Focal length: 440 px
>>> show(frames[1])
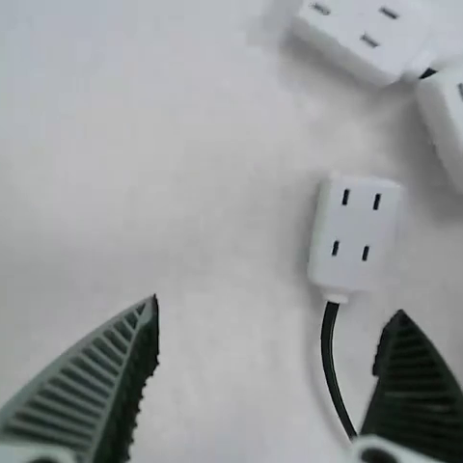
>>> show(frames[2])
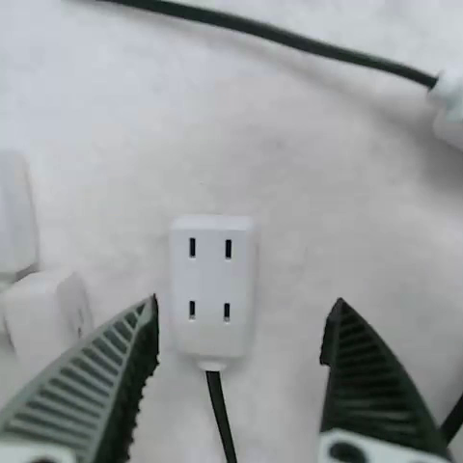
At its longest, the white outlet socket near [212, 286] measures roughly 5.4 centimetres.
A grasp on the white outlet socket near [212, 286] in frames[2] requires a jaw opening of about 2.7 centimetres.
